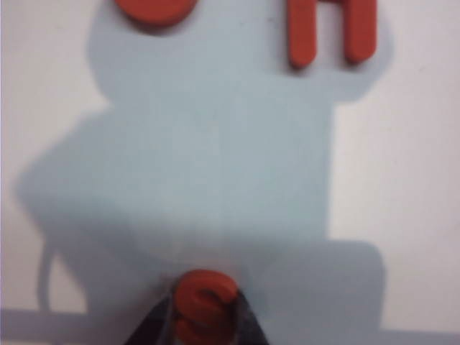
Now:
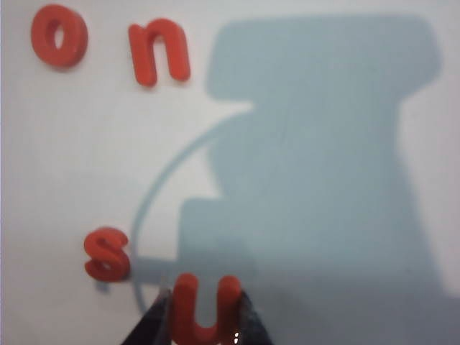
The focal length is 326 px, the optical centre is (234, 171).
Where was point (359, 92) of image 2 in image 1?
out of view
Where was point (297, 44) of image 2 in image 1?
out of view
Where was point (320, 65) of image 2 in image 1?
out of view
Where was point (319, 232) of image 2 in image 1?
out of view
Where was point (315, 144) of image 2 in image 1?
out of view
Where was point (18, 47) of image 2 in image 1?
out of view
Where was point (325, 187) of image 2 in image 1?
out of view
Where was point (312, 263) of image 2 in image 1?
out of view
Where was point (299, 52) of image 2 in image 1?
out of view
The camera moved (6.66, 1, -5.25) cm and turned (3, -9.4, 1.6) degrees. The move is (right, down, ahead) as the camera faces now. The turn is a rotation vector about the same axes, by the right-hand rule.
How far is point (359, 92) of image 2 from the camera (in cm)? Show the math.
In image 1: out of view, so can't triangulate
Depth by eye: about 11.8 cm
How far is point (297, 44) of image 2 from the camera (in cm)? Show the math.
In image 1: out of view, so can't triangulate
Depth by eye: about 12.1 cm
